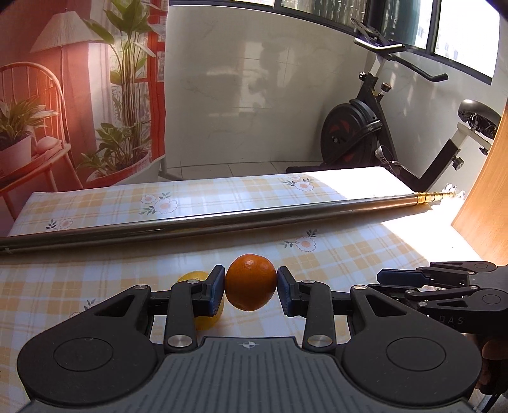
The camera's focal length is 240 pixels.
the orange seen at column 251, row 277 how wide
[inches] 1.2
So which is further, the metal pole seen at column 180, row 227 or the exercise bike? exercise bike
